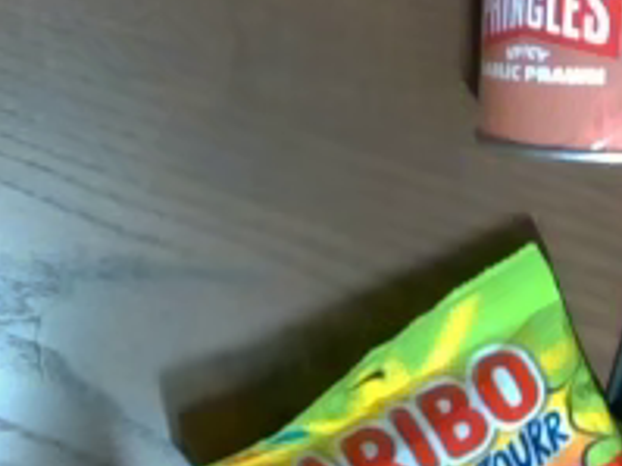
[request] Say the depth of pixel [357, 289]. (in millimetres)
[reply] Roughly 354 mm.
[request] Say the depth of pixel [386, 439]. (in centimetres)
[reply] Roughly 34.5 cm.
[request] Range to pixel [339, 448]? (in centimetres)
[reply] Roughly 34.3 cm.
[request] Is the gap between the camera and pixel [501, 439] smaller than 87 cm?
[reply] Yes.
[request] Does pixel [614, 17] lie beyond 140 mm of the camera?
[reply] Yes.
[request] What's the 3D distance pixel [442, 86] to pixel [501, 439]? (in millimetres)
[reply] Roughly 115 mm.
